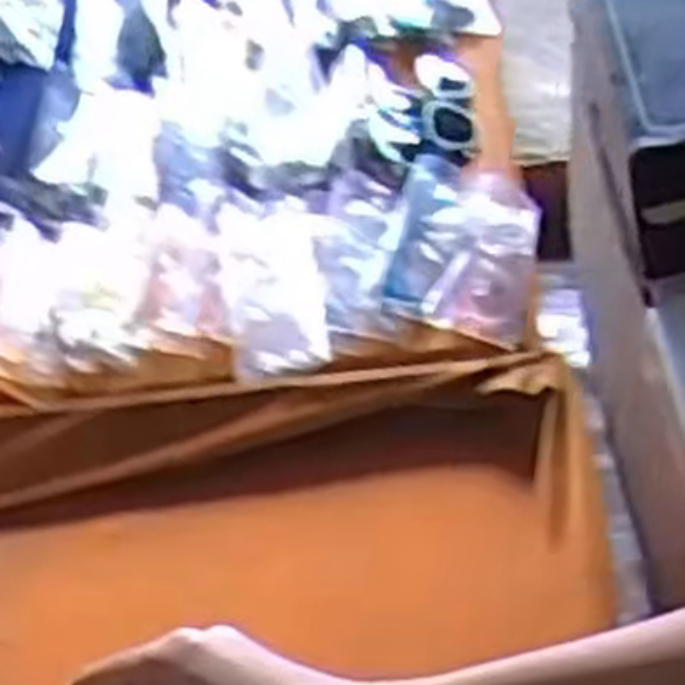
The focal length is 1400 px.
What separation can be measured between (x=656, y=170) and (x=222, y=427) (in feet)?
1.208

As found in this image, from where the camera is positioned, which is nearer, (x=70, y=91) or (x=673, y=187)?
(x=673, y=187)

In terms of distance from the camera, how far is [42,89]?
1.229 metres

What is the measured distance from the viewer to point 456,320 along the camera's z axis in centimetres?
97.4

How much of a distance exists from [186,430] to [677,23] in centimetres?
41.3

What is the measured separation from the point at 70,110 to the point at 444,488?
1.749ft

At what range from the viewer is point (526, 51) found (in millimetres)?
2226

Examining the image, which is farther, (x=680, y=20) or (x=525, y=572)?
(x=525, y=572)

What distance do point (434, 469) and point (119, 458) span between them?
20.9 centimetres

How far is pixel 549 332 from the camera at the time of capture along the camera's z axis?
5.917 feet

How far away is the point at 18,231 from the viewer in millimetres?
1111

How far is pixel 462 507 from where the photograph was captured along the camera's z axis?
0.873m

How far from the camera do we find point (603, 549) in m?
0.847

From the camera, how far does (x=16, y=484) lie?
931mm

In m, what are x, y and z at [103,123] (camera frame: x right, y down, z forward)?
(-0.200, -0.185, 1.221)

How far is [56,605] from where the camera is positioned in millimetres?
881

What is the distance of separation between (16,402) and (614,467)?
16.62 inches

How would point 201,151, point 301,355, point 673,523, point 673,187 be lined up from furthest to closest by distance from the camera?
1. point 201,151
2. point 301,355
3. point 673,523
4. point 673,187

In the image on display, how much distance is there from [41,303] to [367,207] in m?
0.251

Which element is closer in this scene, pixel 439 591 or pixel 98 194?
pixel 439 591

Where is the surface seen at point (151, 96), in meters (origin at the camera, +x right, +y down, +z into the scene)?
(-0.162, -0.209, 1.234)

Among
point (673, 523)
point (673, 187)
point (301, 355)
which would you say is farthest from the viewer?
point (301, 355)

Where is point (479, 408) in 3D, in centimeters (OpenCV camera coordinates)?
(8.9, 4.3, 90.7)
